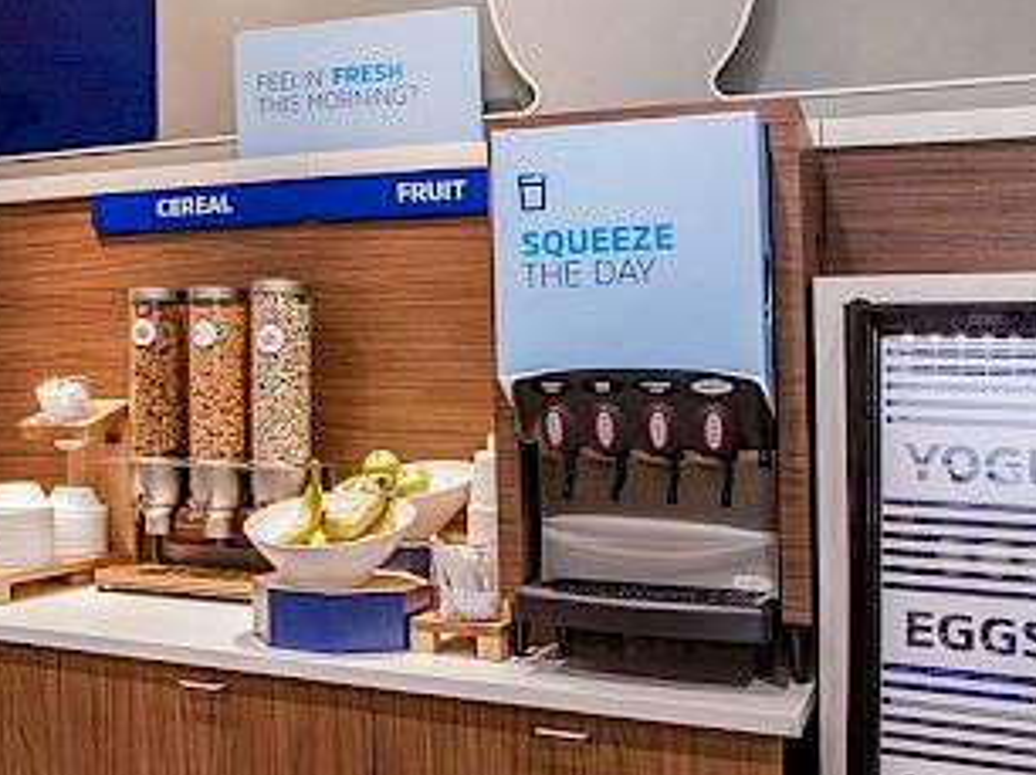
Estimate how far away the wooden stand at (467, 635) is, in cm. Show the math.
Edge pixels: (409, 635), (513, 635)
Actual size: about 18.4 cm
Size in the image = 513 - 409 = 104 px
Focal length: about 1490 px
Depth = focal length * actual size / size in the image = 1490 * 18.4 / 104 = 263.6 cm
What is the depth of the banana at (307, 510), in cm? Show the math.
Edge pixels: (317, 466), (287, 545)
Actual size: about 15.8 cm
Size in the image = sqrt((317 - 287)^2 + (545 - 466)^2) = 85 px
Depth = focal length * actual size / size in the image = 1490 * 15.8 / 85 = 277.0 cm
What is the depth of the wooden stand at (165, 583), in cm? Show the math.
Edge pixels: (95, 575), (254, 588)
Actual size: about 35.7 cm
Size in the image = sqrt((254 - 95)^2 + (588 - 575)^2) = 160 px
Depth = focal length * actual size / size in the image = 1490 * 35.7 / 160 = 332.5 cm
